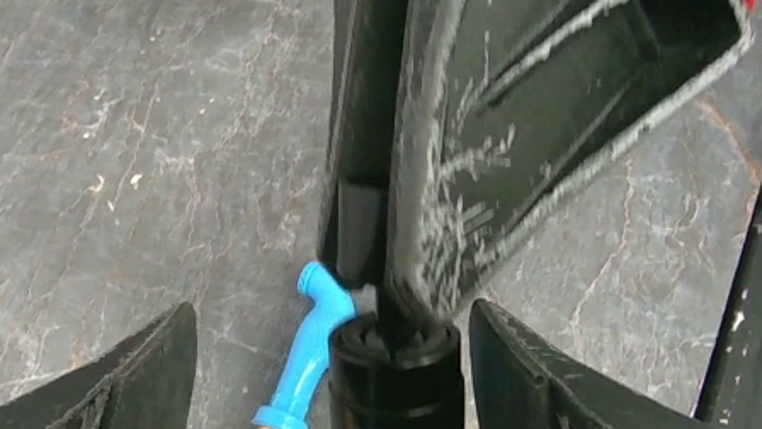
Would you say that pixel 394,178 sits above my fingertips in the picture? Yes.
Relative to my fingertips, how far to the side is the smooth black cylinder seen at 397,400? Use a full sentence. The arm's lateral step to align the jaws with the smooth black cylinder seen at 397,400 is 1.2 centimeters right.
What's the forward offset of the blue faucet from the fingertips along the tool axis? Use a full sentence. Only counting the approach direction, the blue faucet is forward of the fingertip plane by 5.8 centimeters.
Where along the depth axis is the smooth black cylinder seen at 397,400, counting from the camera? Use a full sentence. The smooth black cylinder seen at 397,400 lies at roughly 11.9 centimeters from the camera.
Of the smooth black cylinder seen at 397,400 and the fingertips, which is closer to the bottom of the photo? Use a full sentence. The smooth black cylinder seen at 397,400 is closer to the bottom edge than the fingertips.
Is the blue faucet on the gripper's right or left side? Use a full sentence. Relative to the gripper, the blue faucet is on the left.
